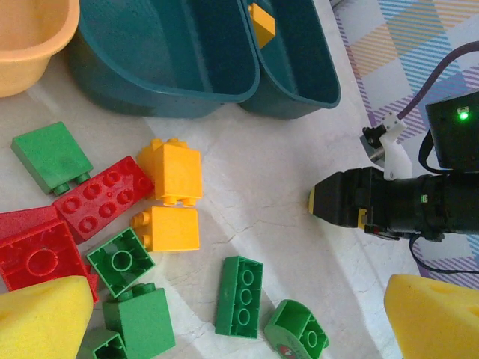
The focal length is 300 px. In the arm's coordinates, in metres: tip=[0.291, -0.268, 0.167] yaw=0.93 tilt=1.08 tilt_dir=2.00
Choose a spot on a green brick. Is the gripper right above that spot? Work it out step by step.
Green brick: pixel (49, 151)
Going straight down, the gripper lands at: (89, 304)
Error right in the image ≈ -0.048 m
Error up in the image ≈ 0.090 m
Image right, in the arm's axes = (cos(yaw), sin(yaw)) = (cos(0.93), sin(0.93)) = (0.598, 0.802)
Image up, in the arm's axes = (-sin(yaw), cos(yaw)) = (-0.802, 0.598)
Move = error right · image right + error up · image up = -0.048 · (0.598, 0.802) + 0.090 · (-0.802, 0.598) = (-0.101, 0.015) m
New position = tip + move = (0.291, -0.268) + (-0.101, 0.015) = (0.190, -0.253) m
Distance to move = √((-0.101)² + 0.015²) = 0.102 m
Lined up (within 0.02 m)? 0.102 ≥ 0.02, so no
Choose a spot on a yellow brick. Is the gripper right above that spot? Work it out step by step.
Yellow brick: pixel (163, 228)
Going straight down, the gripper lands at: (89, 304)
Error right in the image ≈ 0.031 m
Error up in the image ≈ 0.049 m
Image right, in the arm's axes = (cos(yaw), sin(yaw)) = (cos(0.93), sin(0.93)) = (0.598, 0.802)
Image up, in the arm's axes = (-sin(yaw), cos(yaw)) = (-0.802, 0.598)
Move = error right · image right + error up · image up = 0.031 · (0.598, 0.802) + 0.049 · (-0.802, 0.598) = (-0.021, 0.054) m
New position = tip + move = (0.291, -0.268) + (-0.021, 0.054) = (0.270, -0.214) m
Distance to move = √((-0.021)² + 0.054²) = 0.058 m
Lined up (within 0.02 m)? 0.058 ≥ 0.02, so no
